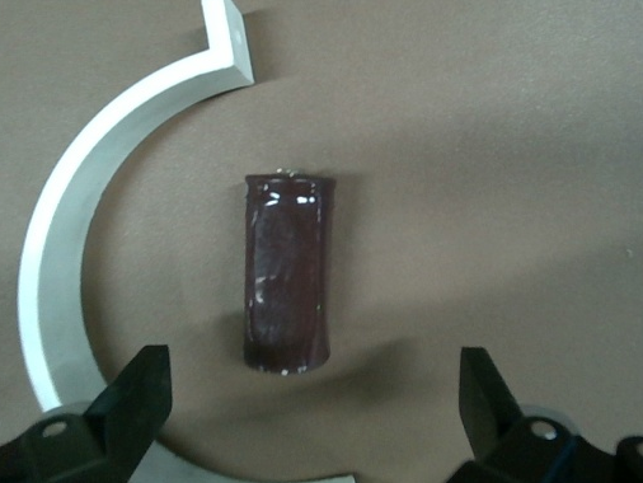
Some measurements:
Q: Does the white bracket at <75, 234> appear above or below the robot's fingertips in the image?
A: Above.
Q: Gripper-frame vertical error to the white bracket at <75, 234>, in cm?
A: 4.6 cm up.
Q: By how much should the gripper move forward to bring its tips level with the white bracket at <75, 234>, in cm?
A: 0.9 cm.
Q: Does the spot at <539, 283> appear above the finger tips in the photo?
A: Yes.
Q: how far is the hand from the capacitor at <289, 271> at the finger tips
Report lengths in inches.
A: 1.5 in.
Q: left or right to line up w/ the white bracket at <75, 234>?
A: Left.
